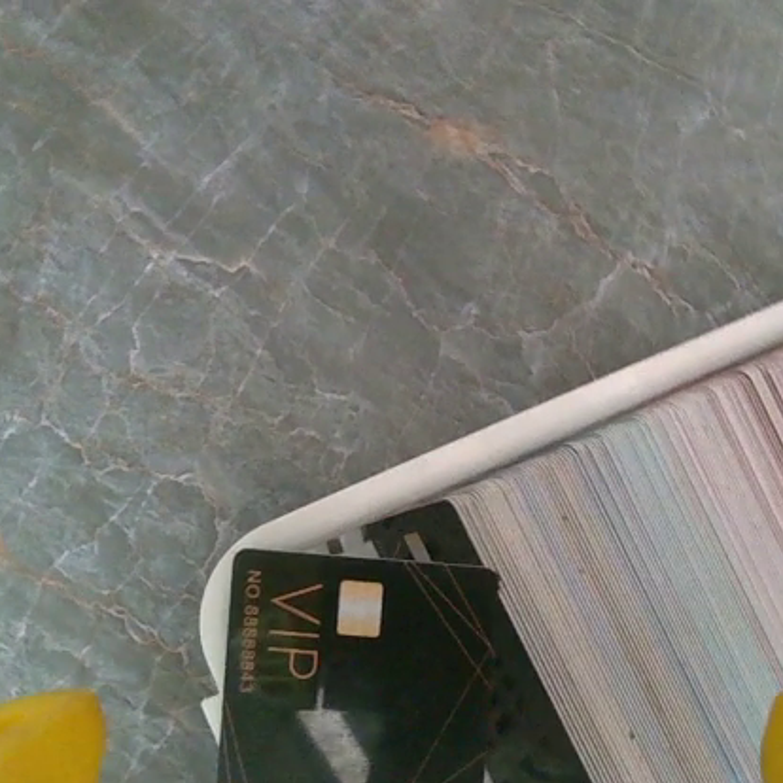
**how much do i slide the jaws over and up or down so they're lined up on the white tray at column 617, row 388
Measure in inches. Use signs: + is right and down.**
+1.6, -0.4

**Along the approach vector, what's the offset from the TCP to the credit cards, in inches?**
2.7

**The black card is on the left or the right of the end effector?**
left

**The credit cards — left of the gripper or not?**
no

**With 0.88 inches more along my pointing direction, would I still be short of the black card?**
yes

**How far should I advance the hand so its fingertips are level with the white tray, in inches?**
3.6

